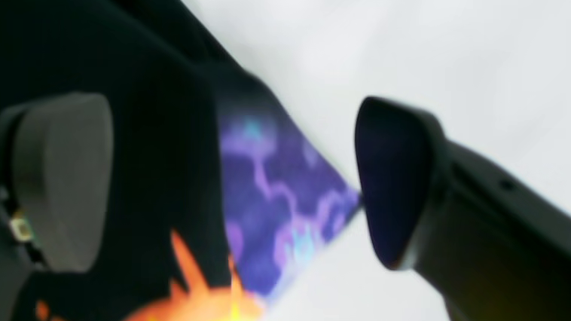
Query: Point (487, 93): more than 0.1 meters from the lens or not? (Y/N)
Result: Y
Query: Please tell me whether point (10, 178) or point (105, 74) is farther from the camera.
Result: point (105, 74)
Query: please estimate depth for point (483, 53)
Use meters.
Result: 0.238
Query: What is the true 3D distance from point (487, 93) to point (453, 184)? Use meters.
Result: 0.182
Query: Quick one: how much further out is point (545, 82) than point (453, 184)? Use meters.
Result: 0.164
Query: distance from camera to point (455, 59)? Use meters.
Result: 0.236
